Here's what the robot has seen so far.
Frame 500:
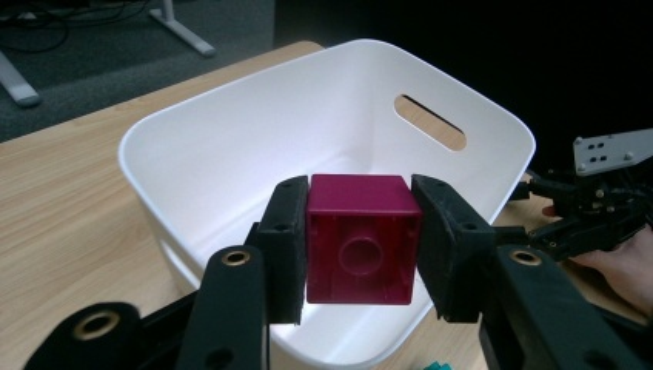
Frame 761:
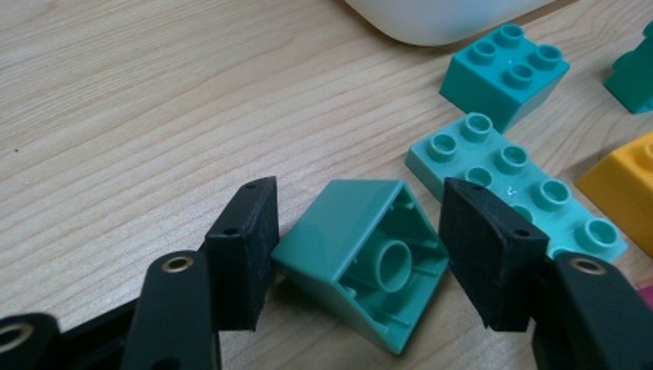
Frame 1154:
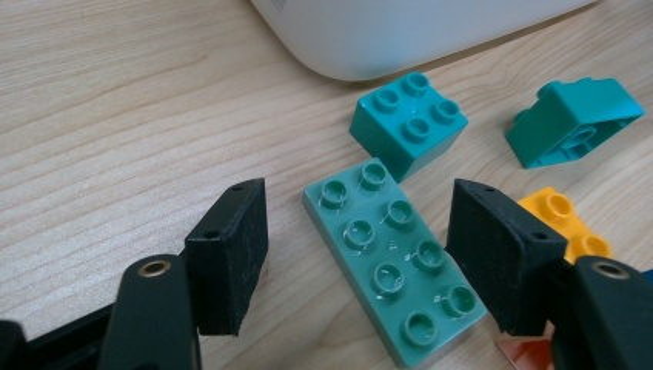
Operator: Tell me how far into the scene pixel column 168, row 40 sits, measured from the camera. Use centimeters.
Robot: Roughly 15.3 cm.
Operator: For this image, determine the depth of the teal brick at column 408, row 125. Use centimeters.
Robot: Roughly 11.8 cm.
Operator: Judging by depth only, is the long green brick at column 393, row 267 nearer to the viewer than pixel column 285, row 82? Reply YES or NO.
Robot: YES.
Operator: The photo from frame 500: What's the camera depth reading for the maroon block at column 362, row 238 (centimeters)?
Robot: Roughly 9.2 cm.
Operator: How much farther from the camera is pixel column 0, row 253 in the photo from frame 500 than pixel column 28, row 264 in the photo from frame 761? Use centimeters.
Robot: 16.2 cm.
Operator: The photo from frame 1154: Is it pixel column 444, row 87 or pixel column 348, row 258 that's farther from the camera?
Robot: Pixel column 444, row 87.
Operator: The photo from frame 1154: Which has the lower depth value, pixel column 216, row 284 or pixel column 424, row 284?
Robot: Pixel column 216, row 284.
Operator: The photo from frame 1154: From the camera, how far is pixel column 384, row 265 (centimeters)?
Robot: Roughly 10.1 cm.
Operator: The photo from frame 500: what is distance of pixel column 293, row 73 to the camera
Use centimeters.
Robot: Roughly 27.0 cm.
